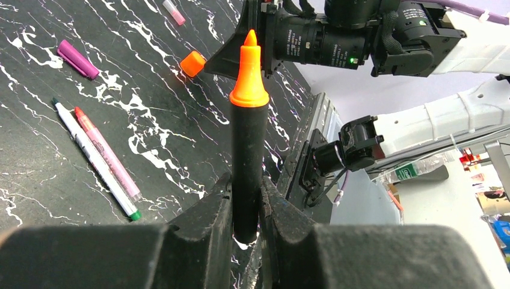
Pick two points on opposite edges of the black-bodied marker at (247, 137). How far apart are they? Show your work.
True size ~ 1.3 cm
Edge pixels: (232, 137), (264, 137)
Apparent size = 264 - 232 = 32 px
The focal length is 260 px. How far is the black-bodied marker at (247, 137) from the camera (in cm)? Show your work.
Distance = focal length * true size / apparent size = 260 * 1.3 / 32 = 10.6 cm
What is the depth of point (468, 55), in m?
0.301
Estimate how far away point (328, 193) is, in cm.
57.5
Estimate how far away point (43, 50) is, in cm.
24.6
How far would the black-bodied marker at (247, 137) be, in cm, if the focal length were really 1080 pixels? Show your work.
Distance = focal length * true size / apparent size = 1080 * 1.3 / 32 = 43.9 cm
